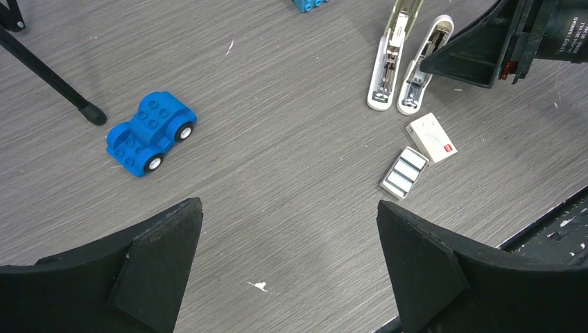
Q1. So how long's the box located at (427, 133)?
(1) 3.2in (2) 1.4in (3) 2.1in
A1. (3)

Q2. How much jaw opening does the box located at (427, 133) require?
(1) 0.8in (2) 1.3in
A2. (2)

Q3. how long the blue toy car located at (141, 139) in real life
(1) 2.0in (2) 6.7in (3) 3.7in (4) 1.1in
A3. (3)

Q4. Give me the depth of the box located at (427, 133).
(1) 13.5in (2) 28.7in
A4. (1)

